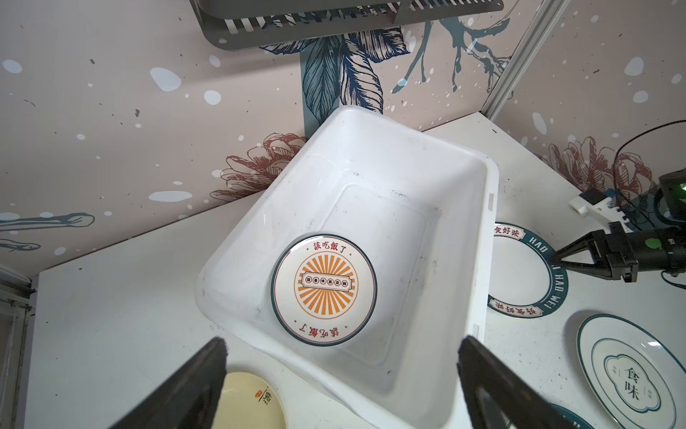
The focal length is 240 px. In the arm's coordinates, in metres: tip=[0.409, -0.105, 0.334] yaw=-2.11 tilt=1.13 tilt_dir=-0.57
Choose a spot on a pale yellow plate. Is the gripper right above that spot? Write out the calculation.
Pale yellow plate: at (251, 408)
Spot straight below the gripper: (326, 386)
Error right in the image: about -0.098 m
Error up in the image: about -0.013 m
Image right, in the arm's axes = (cos(yaw), sin(yaw)) = (cos(-2.11), sin(-2.11)) = (-0.513, -0.858)
Image up, in the arm's axes = (-sin(yaw), cos(yaw)) = (0.858, -0.513)
Move = error right * image right + error up * image up = -0.098 * (-0.513, -0.858) + (-0.013) * (0.858, -0.513) = (0.039, 0.091) m
Goal = tip + move = (0.409, -0.105) + (0.039, 0.091) = (0.448, -0.014) m
Distance to move = sqrt(0.039^2 + 0.091^2) = 0.099 m
Lined up (within 0.02 m)? 0.099 >= 0.02, so no
